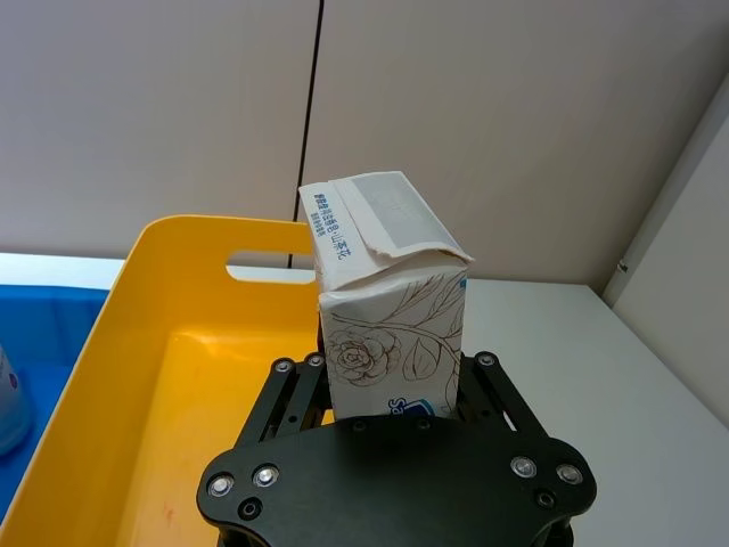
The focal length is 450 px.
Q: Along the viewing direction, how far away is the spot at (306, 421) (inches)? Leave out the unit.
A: 5
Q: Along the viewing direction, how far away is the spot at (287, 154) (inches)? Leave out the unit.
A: 18
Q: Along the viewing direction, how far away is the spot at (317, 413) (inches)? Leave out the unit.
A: 6
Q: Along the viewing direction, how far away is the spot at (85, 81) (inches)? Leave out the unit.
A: 15
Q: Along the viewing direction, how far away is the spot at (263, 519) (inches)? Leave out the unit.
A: 4
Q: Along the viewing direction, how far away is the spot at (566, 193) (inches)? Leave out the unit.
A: 21
